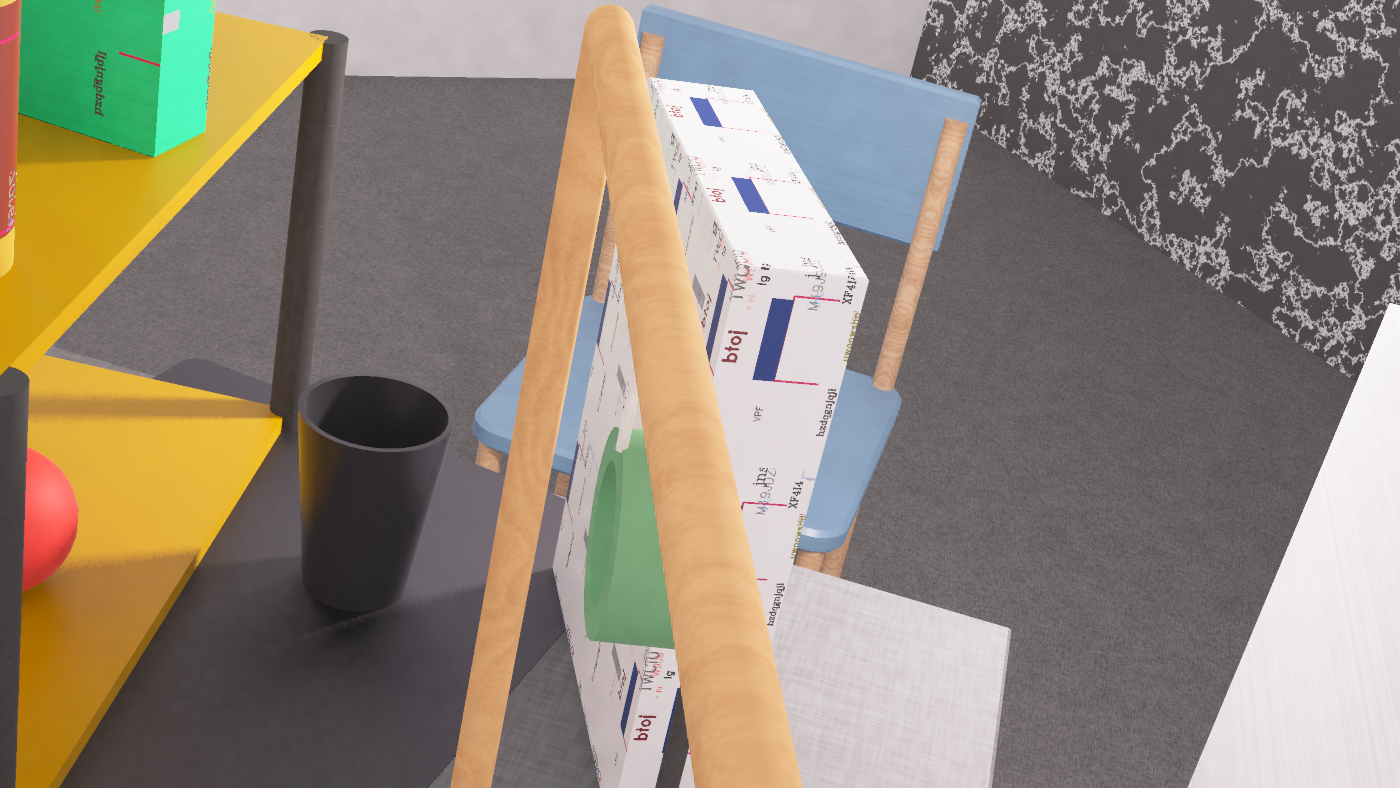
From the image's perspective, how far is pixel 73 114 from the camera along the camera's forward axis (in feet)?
2.465

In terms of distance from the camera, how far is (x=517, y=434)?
0.574 metres

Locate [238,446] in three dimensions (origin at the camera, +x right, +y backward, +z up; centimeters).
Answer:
(-24.5, -97.6, -2.8)

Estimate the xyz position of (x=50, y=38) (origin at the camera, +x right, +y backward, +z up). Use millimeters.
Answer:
(-262, -740, 143)

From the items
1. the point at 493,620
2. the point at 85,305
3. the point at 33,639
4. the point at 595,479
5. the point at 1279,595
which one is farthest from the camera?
the point at 1279,595

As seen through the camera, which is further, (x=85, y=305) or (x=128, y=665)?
(x=128, y=665)

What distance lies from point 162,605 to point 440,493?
0.188m

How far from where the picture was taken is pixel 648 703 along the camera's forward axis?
75.5cm

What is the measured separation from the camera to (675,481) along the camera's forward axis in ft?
0.970

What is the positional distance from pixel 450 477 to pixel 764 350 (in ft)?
1.214

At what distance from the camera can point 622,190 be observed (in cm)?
40.2

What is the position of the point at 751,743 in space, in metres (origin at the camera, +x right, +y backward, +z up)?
(0.007, -0.238, -0.045)

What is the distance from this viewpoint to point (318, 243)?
0.966 m

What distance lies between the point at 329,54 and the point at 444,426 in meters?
0.199

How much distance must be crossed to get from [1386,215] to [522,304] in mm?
1779

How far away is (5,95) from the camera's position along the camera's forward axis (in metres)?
0.605

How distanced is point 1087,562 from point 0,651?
250.9 cm

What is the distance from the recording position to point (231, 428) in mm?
990

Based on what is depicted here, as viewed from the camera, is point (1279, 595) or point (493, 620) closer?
point (493, 620)

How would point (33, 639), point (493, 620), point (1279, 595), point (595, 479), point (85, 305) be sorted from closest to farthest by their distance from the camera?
1. point (493, 620)
2. point (85, 305)
3. point (33, 639)
4. point (595, 479)
5. point (1279, 595)

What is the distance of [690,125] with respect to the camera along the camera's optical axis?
30.79 inches

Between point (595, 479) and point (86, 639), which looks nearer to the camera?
point (86, 639)

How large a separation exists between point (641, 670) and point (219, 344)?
2402 millimetres
